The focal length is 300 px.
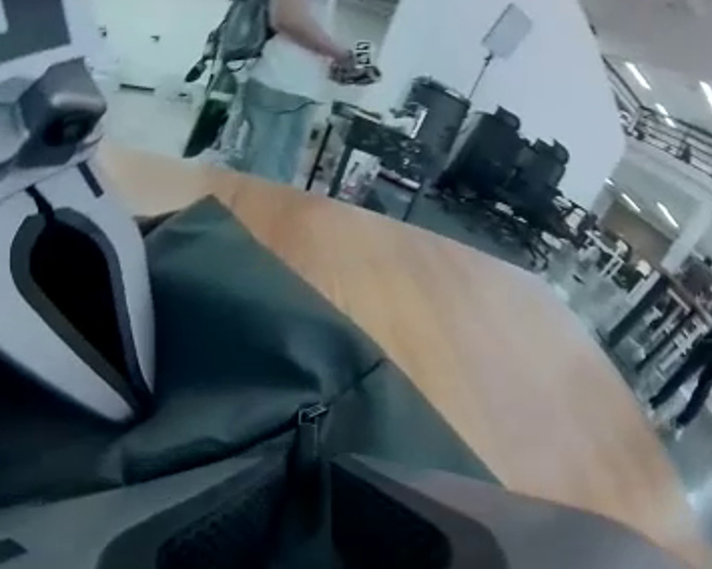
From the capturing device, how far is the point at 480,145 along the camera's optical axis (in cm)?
298.9

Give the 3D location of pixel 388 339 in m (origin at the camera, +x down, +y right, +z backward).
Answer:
(0.054, 0.032, -0.298)

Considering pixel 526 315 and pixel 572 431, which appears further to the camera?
pixel 526 315

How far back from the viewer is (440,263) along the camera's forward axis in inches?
20.09

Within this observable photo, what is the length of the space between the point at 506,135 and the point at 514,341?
3.319 metres

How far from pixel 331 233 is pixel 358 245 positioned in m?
0.042

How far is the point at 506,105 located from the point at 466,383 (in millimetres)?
3946

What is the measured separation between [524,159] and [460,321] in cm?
357.0

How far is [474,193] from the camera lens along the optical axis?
10.645 feet

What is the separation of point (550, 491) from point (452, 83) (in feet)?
11.646

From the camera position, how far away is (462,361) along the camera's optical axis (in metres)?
0.316

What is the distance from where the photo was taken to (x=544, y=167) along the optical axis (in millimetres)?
3001

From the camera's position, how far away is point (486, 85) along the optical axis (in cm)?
293.8

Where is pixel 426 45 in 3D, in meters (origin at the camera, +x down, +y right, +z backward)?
(-2.257, 0.727, -2.508)

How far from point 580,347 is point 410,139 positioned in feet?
4.108

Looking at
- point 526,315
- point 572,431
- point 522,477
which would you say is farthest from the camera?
point 526,315

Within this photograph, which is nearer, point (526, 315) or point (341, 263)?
point (341, 263)

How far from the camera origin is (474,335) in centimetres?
37.0

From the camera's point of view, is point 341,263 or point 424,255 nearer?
point 341,263

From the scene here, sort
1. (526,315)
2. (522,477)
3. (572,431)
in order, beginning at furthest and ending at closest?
(526,315) → (572,431) → (522,477)

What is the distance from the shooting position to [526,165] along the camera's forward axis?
314.5 cm

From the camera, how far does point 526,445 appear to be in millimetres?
254

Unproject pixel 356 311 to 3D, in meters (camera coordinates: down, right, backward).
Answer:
(0.028, 0.000, -0.314)
